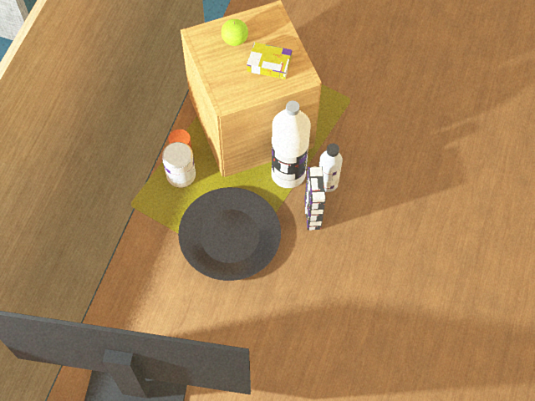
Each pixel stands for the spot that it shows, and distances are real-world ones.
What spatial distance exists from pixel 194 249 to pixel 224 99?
0.381 metres

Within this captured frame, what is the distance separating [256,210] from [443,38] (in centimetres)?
75.0

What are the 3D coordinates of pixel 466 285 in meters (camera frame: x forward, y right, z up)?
(2.012, 0.477, -0.204)

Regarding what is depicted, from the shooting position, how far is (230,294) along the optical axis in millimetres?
1997

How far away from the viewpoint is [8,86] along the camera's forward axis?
73.48 inches

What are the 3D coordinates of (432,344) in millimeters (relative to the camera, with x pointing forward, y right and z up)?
(1946, 383, -335)

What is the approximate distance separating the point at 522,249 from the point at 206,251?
2.540 feet

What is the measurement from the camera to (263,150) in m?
2.094

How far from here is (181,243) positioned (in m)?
2.031

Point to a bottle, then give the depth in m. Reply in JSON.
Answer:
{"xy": [331, 166], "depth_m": 2.010}

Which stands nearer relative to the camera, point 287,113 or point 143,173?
point 287,113

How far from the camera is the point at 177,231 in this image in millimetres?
2068

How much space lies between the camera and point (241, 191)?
2.097 m

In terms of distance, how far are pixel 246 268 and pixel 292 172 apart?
0.262m

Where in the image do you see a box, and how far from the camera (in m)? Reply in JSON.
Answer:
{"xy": [269, 60], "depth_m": 1.918}

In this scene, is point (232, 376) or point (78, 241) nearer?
point (232, 376)

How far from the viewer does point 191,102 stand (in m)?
2.240

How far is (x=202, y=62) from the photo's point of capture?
1.949 metres

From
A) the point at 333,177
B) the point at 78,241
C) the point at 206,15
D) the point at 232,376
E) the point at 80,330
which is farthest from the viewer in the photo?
the point at 206,15
